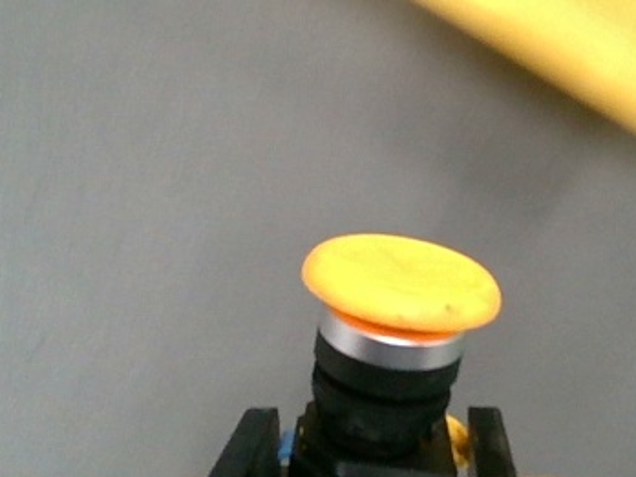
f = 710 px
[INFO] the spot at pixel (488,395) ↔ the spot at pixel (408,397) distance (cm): 17.5
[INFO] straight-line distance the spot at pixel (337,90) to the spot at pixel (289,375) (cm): 11.2
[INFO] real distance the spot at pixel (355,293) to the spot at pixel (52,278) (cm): 17.1
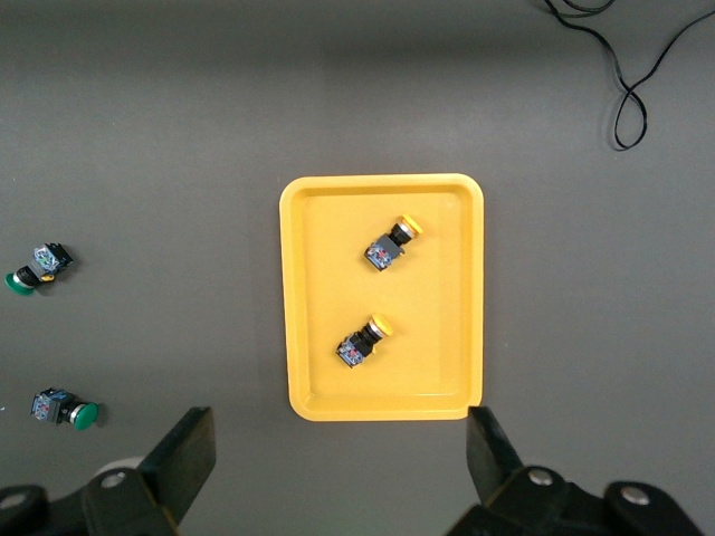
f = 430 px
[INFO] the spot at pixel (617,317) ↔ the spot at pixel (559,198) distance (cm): 18.7
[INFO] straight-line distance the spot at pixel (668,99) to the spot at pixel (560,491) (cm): 64.8
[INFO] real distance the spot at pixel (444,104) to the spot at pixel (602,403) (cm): 47.6
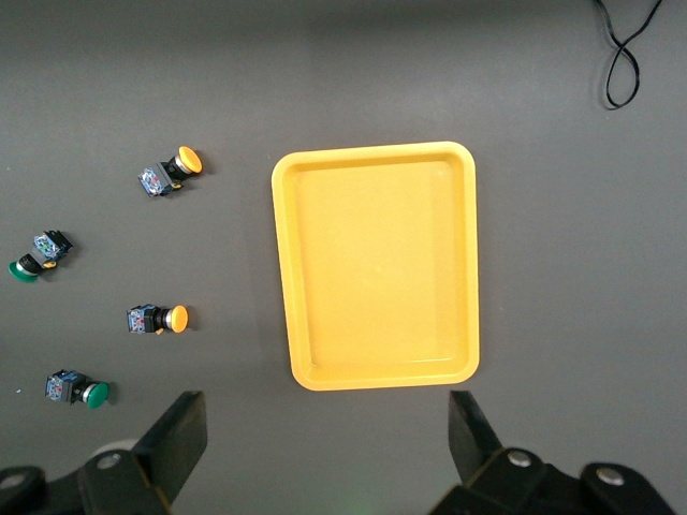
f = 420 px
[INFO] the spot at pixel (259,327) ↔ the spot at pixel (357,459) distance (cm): 25.9
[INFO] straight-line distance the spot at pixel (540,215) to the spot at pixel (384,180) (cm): 22.0
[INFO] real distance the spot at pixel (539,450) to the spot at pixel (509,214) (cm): 36.5
